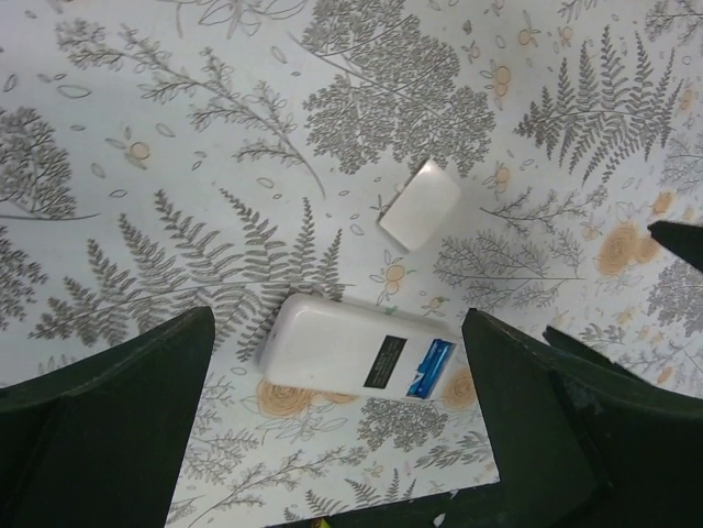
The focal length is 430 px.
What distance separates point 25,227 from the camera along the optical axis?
0.596 ft

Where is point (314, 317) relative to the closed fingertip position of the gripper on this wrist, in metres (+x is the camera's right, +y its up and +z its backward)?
(-0.014, -0.009, -0.086)

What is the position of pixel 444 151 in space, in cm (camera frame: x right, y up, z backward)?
(6.0, 6.8, -25.3)

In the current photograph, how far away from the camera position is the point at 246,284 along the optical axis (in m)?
0.232

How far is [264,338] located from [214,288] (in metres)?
0.043

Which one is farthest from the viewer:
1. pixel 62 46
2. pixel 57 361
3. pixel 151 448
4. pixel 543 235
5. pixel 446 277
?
pixel 543 235

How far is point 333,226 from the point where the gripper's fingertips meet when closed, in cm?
10.0

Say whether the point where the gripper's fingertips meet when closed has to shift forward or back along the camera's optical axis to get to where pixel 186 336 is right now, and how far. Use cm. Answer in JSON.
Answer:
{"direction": "back", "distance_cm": 2.3}

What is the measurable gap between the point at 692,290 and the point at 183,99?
49.4 centimetres

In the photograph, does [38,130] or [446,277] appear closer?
[38,130]

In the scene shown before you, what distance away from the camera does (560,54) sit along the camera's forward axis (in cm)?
26.2

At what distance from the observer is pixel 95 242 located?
19.5 cm

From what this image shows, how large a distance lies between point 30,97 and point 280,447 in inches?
9.11

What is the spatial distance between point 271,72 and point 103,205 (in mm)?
97

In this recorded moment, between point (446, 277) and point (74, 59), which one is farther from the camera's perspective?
point (446, 277)

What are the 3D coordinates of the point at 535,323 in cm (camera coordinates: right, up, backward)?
(15.4, -4.5, -34.4)

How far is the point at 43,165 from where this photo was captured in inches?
6.95

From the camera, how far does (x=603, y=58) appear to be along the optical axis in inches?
10.89

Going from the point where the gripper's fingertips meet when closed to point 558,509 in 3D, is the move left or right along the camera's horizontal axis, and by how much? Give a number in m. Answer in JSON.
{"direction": "right", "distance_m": 0.045}

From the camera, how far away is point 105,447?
8.4 centimetres

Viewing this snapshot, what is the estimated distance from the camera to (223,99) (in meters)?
0.196

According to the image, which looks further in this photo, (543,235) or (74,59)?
(543,235)

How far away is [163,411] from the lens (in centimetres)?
11.0

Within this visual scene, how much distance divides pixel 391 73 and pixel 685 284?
38.6cm

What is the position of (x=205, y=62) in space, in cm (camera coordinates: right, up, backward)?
(-6.0, 9.0, -18.7)

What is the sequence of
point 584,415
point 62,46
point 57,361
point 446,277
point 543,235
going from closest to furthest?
point 584,415 < point 62,46 < point 57,361 < point 446,277 < point 543,235

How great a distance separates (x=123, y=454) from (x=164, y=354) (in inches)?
1.05
